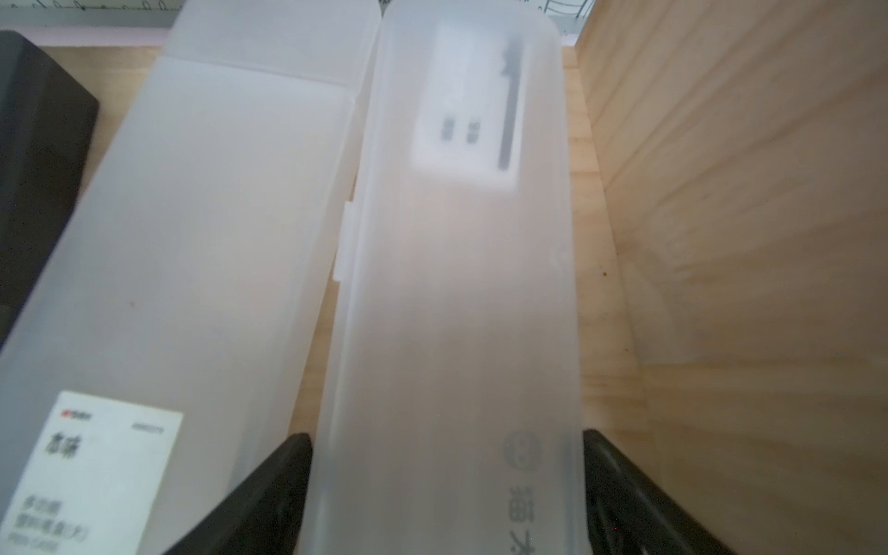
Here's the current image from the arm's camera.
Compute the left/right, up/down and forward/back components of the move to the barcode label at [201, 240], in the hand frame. 7.2 cm to the left; 5.4 cm up; 2.4 cm forward.
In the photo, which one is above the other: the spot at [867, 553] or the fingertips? The fingertips.
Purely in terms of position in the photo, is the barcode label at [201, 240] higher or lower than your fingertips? Higher.
